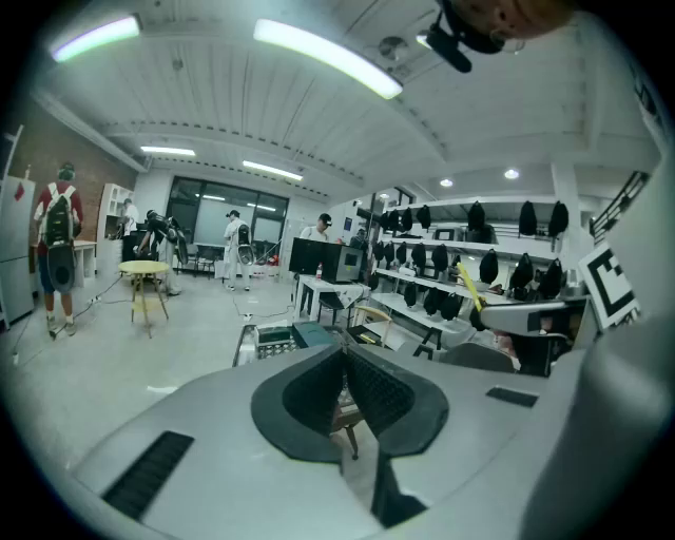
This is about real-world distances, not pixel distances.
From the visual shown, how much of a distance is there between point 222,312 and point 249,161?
2.638 metres

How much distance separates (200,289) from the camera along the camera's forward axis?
255.1cm

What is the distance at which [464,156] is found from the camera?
1.609m

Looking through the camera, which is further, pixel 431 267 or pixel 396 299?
pixel 396 299

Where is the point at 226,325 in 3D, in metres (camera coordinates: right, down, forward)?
(-1.458, 0.741, 1.721)

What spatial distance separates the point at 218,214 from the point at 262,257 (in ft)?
5.820

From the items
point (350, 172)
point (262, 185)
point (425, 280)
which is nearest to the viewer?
point (425, 280)

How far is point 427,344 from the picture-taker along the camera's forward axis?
1783mm

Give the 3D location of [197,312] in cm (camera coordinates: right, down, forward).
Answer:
(-203.0, 64.4, 178.0)

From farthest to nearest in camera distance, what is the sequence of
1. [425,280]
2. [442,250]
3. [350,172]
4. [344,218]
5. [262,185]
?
[344,218]
[262,185]
[350,172]
[425,280]
[442,250]

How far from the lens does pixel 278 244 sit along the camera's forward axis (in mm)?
4700

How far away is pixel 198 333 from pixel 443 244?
2.763 m

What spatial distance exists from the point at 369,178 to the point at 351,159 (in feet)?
2.493

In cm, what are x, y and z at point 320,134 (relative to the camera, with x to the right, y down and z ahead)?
(-31.0, -205.8, 202.6)

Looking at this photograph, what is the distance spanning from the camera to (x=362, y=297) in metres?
2.003

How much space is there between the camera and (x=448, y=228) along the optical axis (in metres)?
1.450

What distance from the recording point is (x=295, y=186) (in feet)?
14.556

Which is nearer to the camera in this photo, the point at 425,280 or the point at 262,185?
the point at 425,280

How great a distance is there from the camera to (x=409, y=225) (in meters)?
1.710

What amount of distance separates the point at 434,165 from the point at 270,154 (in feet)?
9.068

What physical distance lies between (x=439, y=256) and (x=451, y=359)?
88.4cm

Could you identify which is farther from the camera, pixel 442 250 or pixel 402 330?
pixel 402 330

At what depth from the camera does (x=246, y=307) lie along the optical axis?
7.716 feet
